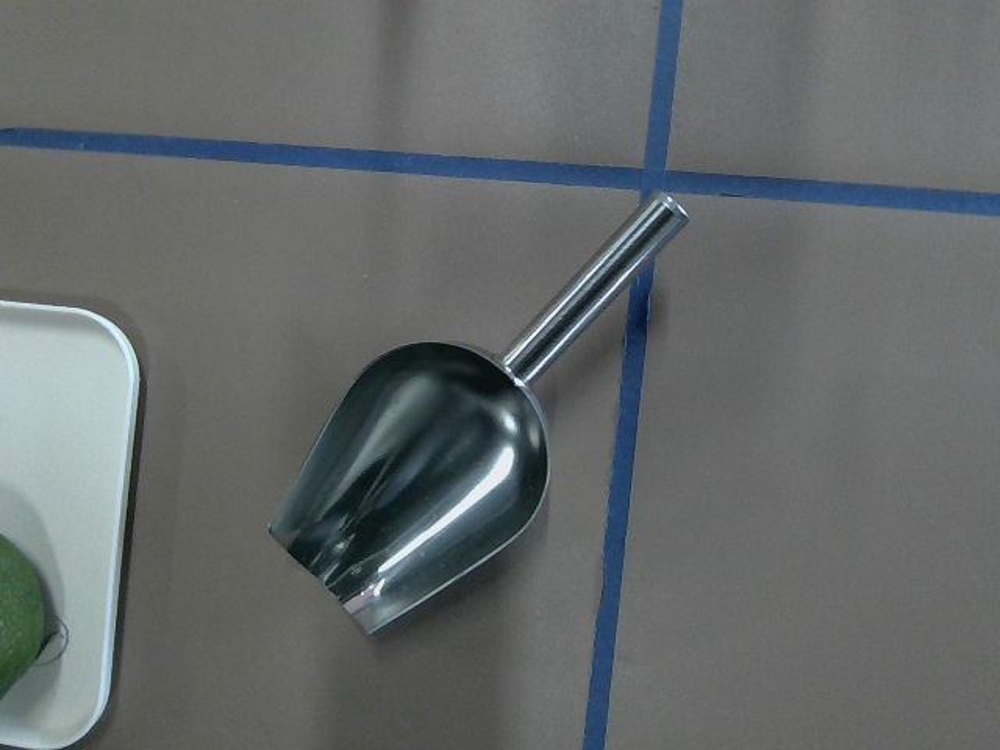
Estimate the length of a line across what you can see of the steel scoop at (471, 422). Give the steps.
Actual size ~ 23.3 cm
Edge pixels: (316, 575), (684, 214)
Size in the image = sqrt((684 - 316)**2 + (575 - 214)**2) = 516 px
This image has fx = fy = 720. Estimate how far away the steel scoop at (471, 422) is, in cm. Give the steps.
Depth = focal length * actual size / size in the image = 720 * 23.3 / 516 = 32.5 cm
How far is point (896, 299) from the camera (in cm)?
32.6
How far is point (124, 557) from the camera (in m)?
0.369
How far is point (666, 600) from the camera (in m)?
0.339
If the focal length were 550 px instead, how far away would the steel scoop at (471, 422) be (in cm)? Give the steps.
Depth = focal length * actual size / size in the image = 550 * 23.3 / 516 = 24.8 cm
